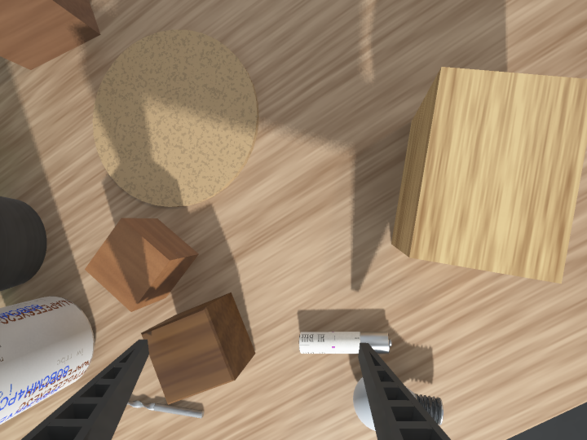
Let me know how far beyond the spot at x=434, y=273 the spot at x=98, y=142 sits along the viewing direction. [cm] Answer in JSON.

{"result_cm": 2.8}

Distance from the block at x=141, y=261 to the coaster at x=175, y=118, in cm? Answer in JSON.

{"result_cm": 8.1}

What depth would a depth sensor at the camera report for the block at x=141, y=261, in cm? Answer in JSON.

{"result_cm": 17.3}

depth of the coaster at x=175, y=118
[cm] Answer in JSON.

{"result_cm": 20.0}

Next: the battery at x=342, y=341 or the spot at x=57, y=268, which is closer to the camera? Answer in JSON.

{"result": "battery at x=342, y=341"}

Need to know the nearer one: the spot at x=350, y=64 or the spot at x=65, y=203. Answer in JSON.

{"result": "spot at x=350, y=64"}

